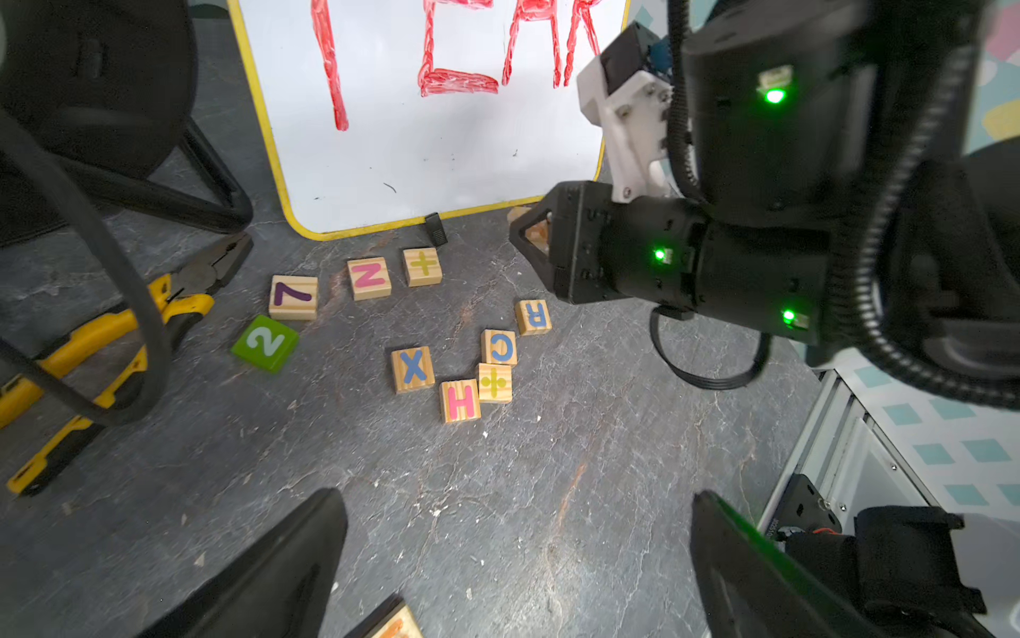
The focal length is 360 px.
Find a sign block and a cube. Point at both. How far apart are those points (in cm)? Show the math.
Sign block: pixel (412, 362), depth: about 28.3 cm
Cube: pixel (292, 291), depth: about 26.8 cm
Offset across the image: about 10.1 cm
Depth offset = 28.3 - 26.8 = 1.5 cm
Straight-line distance = sqrt(offset across the image^2 + depth offset^2) = sqrt(10.1^2 + 1.5^2) = 10.2 cm
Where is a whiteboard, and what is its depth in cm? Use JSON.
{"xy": [401, 156], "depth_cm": 29.2}
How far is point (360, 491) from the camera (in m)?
0.246
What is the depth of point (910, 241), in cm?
11.0
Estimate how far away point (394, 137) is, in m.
0.282
